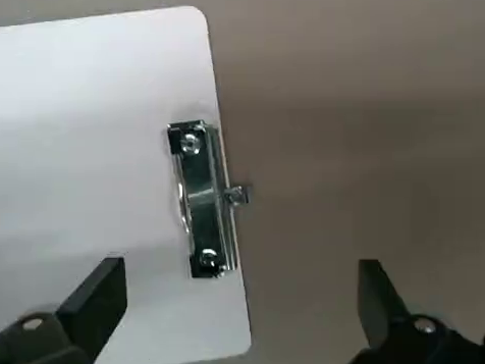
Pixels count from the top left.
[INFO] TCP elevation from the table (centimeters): 9
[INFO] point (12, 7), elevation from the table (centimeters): 0
